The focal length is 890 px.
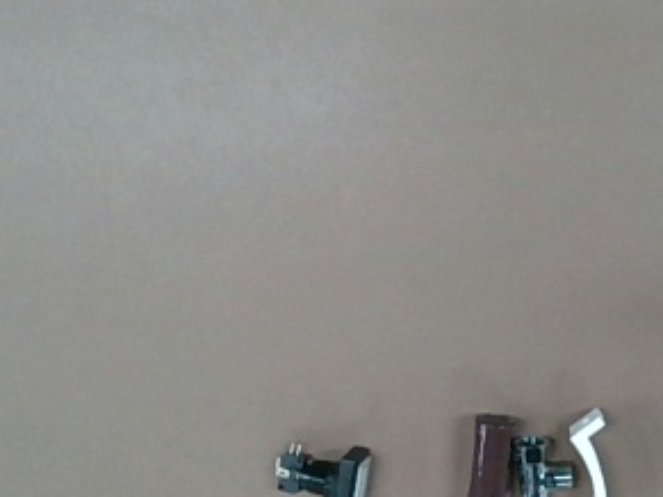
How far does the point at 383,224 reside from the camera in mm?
610

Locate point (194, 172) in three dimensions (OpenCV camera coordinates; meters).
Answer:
(-0.091, -0.051, 0.626)

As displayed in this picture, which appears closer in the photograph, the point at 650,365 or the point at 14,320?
the point at 650,365

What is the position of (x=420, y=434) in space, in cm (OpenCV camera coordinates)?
(6.4, 13.2, 61.8)

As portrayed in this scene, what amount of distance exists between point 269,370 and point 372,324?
0.263 feet

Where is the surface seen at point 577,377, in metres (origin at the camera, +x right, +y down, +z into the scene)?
(0.172, 0.090, 0.599)

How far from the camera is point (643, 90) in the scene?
57.8 cm

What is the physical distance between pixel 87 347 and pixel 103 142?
14.4 centimetres

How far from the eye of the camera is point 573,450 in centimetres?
60.3

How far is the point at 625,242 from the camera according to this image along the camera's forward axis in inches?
23.12

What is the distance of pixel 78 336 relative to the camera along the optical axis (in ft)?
2.128

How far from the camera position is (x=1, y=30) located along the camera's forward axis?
2.093ft

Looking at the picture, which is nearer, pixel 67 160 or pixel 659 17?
pixel 659 17

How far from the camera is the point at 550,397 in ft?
1.977

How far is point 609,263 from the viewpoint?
1.935 ft

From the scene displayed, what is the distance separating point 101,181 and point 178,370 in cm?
14.1

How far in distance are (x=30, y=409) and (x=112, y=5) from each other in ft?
0.948

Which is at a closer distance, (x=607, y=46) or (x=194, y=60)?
(x=607, y=46)

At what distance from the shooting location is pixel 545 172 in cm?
59.1

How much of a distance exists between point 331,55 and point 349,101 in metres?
0.032

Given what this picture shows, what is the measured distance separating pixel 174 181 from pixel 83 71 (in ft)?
0.309
